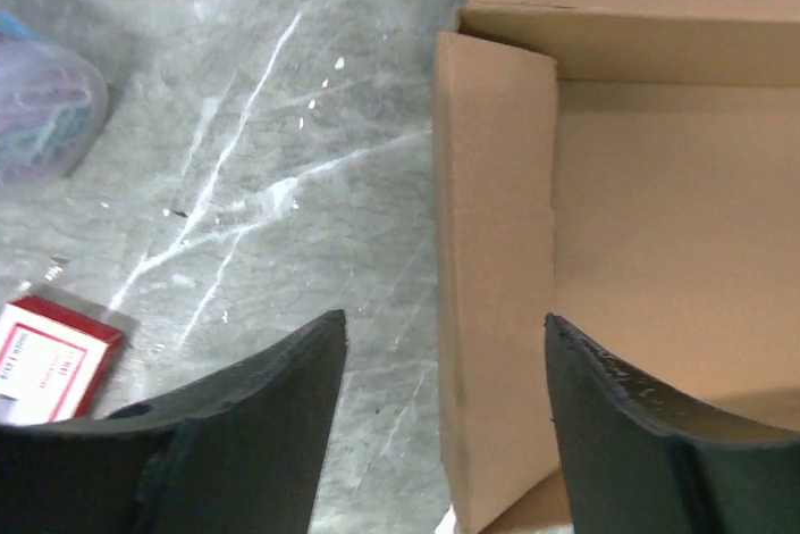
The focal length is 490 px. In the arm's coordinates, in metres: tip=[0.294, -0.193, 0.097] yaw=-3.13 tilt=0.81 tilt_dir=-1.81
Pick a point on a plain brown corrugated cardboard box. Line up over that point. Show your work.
Plain brown corrugated cardboard box: at (691, 133)
Spot straight below the gripper: (409, 282)
Error right in the image ≈ 0.141 m
Error up in the image ≈ 0.073 m
Image right, in the arm's axes = (cos(yaw), sin(yaw)) = (cos(-3.13), sin(-3.13)) = (-1.000, -0.012)
Image up, in the arm's axes = (-sin(yaw), cos(yaw)) = (0.012, -1.000)
Move = error right · image right + error up · image up = 0.141 · (-1.000, -0.012) + 0.073 · (0.012, -1.000) = (-0.140, -0.075) m
Target = tip + move = (0.294, -0.193) + (-0.140, -0.075) = (0.154, -0.268) m
Distance to move = √((-0.140)² + (-0.075)²) = 0.159 m
Already lined up (within 0.02 m)? 0.159 ≥ 0.02, so no
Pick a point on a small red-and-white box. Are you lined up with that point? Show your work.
Small red-and-white box: at (50, 349)
Spot straight below the gripper: (409, 282)
Error right in the image ≈ -0.142 m
Error up in the image ≈ -0.021 m
Image right, in the arm's axes = (cos(yaw), sin(yaw)) = (cos(-3.13), sin(-3.13)) = (-1.000, -0.012)
Image up, in the arm's axes = (-sin(yaw), cos(yaw)) = (0.012, -1.000)
Move = error right · image right + error up · image up = -0.142 · (-1.000, -0.012) + (-0.021) · (0.012, -1.000) = (0.142, 0.023) m
Target = tip + move = (0.294, -0.193) + (0.142, 0.023) = (0.436, -0.170) m
Distance to move = √(0.142² + 0.023²) = 0.144 m
Lined up (within 0.02 m)? 0.144 ≥ 0.02, so no
